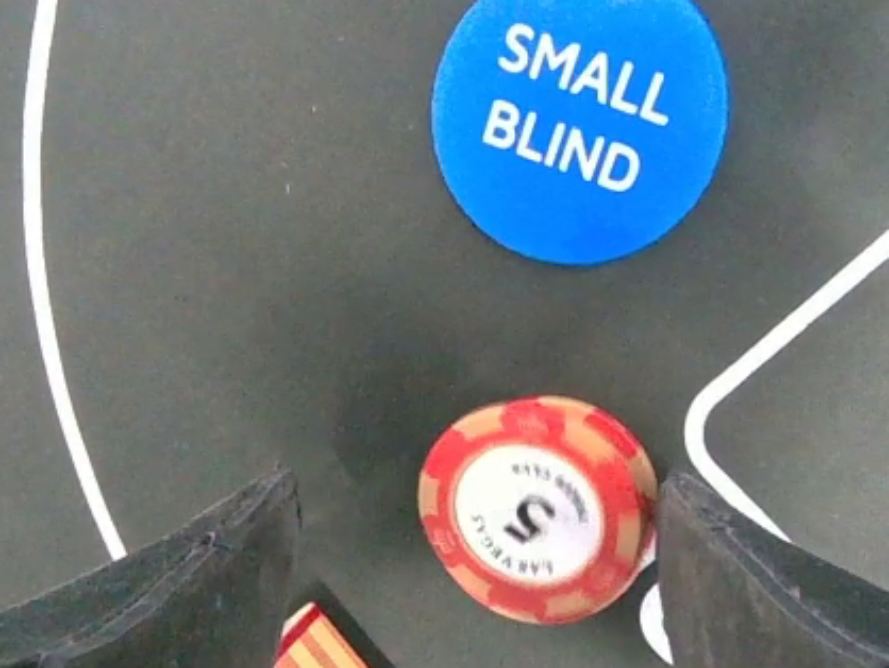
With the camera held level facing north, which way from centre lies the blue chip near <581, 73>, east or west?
east
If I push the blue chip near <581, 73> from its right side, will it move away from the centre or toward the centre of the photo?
toward the centre
